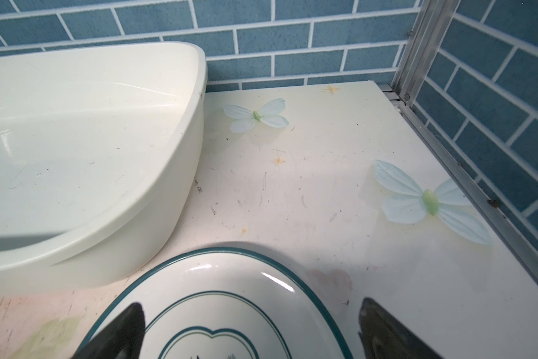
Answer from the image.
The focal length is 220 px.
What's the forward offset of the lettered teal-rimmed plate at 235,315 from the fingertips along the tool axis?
4.6 cm.
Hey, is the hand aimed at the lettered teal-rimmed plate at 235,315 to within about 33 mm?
No.
